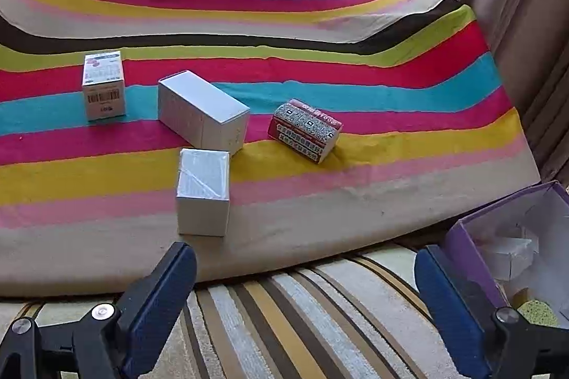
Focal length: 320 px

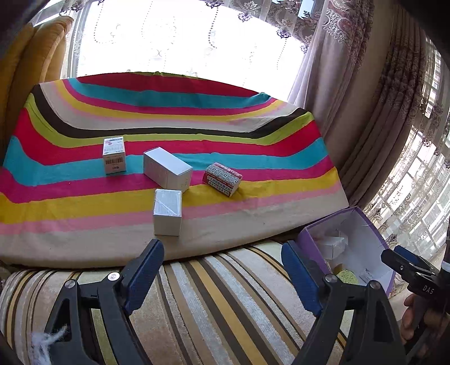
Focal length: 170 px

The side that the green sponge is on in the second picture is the right.
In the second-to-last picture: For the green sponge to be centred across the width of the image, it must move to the left.
